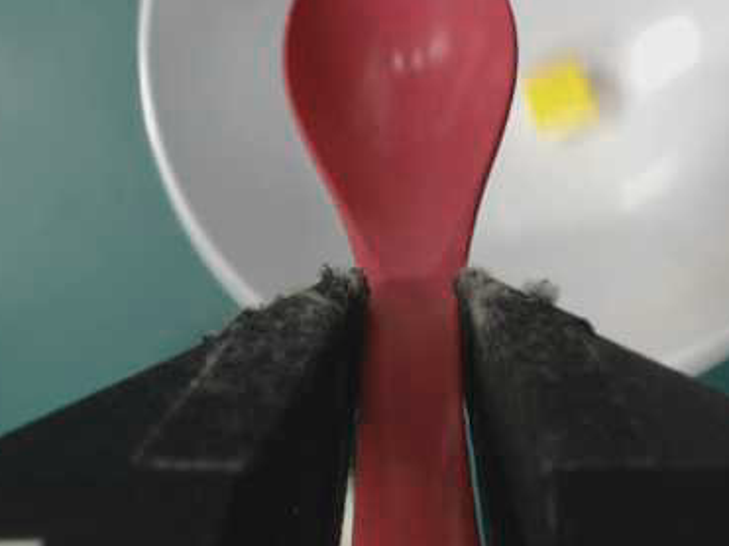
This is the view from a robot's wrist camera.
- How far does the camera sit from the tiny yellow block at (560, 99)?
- 287 mm
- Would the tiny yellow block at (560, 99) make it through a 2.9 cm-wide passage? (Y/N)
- Y
